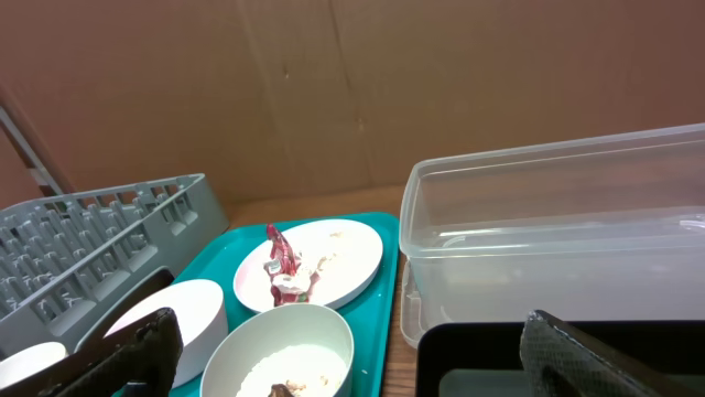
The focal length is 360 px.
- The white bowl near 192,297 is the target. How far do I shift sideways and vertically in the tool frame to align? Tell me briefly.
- The gripper should go 17.5 cm left and 19.2 cm down.
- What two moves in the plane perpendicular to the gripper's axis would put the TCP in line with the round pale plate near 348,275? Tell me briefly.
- The gripper should go 0.3 cm left and 18.9 cm down.
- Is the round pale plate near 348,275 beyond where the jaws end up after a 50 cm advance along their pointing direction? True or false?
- false
